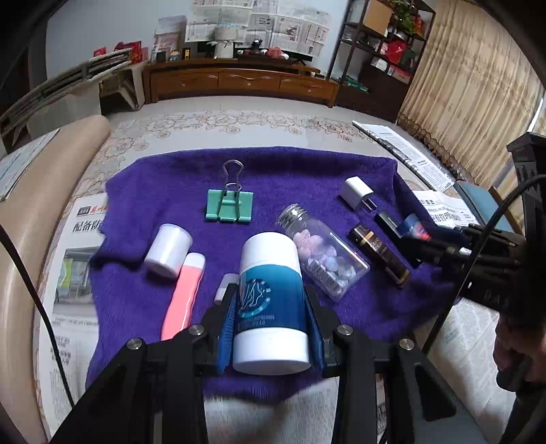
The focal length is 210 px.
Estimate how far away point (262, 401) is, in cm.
11.0
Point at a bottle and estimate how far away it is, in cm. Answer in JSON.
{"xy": [334, 265], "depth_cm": 15.5}
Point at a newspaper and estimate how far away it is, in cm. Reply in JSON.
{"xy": [448, 211], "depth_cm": 28.6}
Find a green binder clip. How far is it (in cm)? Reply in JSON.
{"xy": [228, 205], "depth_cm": 18.5}
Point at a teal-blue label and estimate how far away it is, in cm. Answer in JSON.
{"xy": [272, 299], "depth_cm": 9.1}
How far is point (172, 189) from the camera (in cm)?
19.3
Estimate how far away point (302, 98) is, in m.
1.715
